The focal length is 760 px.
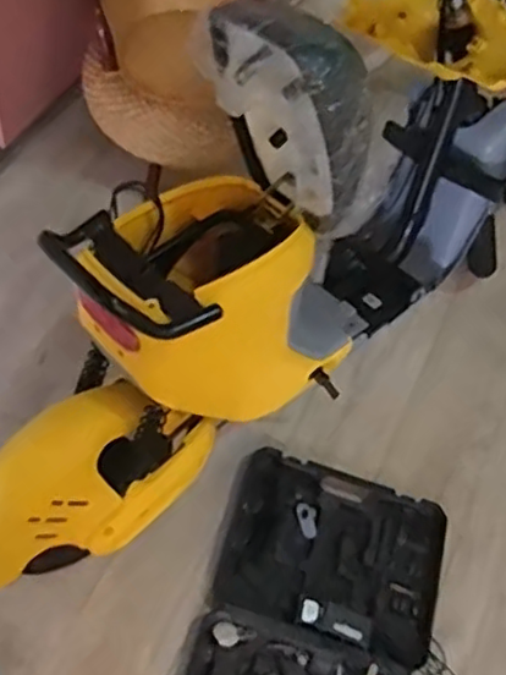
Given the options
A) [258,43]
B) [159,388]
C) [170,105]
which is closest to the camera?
[258,43]

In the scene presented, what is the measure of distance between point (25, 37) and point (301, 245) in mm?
919

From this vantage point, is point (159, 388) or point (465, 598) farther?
point (465, 598)

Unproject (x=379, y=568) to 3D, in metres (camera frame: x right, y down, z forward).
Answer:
(0.249, 0.455, 1.569)

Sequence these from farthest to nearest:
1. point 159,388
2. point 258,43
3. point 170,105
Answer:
point 170,105 → point 159,388 → point 258,43

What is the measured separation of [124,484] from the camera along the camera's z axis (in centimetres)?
127.2

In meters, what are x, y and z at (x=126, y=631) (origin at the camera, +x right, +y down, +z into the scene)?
(-0.243, 0.560, 1.485)

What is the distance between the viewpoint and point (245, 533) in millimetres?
1572

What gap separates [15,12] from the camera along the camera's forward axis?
159.2 cm

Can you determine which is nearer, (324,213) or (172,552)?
(324,213)

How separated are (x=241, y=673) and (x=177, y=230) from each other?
808mm

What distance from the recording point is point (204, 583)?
4.980 ft

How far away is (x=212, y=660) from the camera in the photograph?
1.423 metres

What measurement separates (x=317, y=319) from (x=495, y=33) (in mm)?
589

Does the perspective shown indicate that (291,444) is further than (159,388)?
Yes

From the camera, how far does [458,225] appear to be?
1.593 m

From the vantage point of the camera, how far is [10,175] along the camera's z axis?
1.835 metres

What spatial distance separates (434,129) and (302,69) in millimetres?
593

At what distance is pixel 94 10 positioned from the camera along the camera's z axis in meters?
1.689

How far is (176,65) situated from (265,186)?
20.24 inches

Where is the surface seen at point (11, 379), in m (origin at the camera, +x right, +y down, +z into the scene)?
(-0.527, 0.092, 1.644)

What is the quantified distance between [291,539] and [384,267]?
0.584 metres

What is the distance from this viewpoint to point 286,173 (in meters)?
1.251
